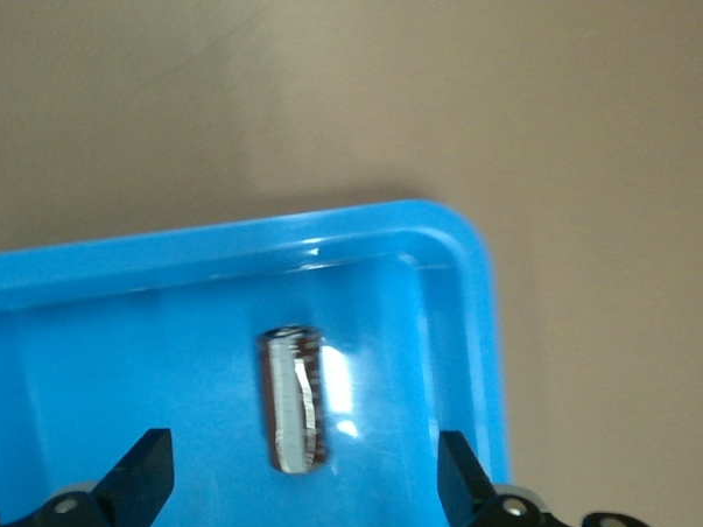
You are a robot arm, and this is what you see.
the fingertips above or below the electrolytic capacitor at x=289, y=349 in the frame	below
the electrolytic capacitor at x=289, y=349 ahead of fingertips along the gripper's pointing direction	3.2 cm
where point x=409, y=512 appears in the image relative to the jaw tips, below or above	below
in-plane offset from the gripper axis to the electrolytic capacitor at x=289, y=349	left: 0.9 cm, then up: 3.2 cm
